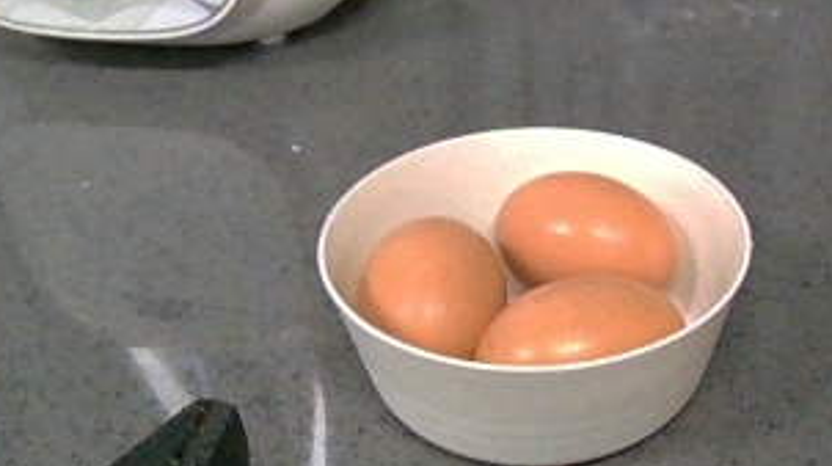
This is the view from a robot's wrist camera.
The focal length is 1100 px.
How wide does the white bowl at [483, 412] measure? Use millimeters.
Best guess: 109 mm.

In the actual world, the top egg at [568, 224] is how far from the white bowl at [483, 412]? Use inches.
It comes to 2.8 in.

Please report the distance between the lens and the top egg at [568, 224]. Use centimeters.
Close to 32.2 cm.

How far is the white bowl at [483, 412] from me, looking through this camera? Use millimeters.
The white bowl at [483, 412] sits about 269 mm away.

